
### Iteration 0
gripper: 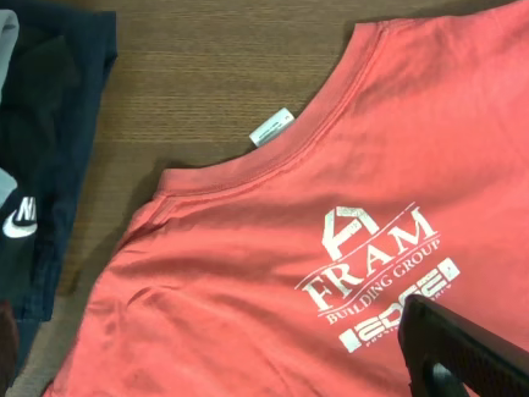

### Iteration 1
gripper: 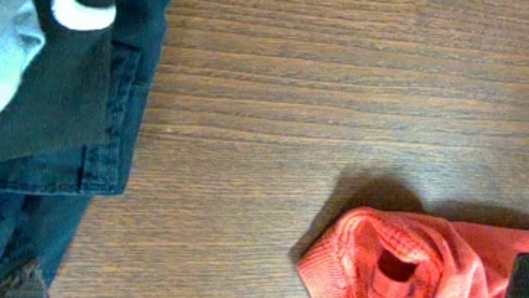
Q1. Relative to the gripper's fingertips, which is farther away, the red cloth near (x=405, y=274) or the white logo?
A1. the red cloth

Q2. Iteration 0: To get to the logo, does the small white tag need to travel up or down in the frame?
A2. down

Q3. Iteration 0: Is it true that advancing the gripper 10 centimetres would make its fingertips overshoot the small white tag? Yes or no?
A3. no

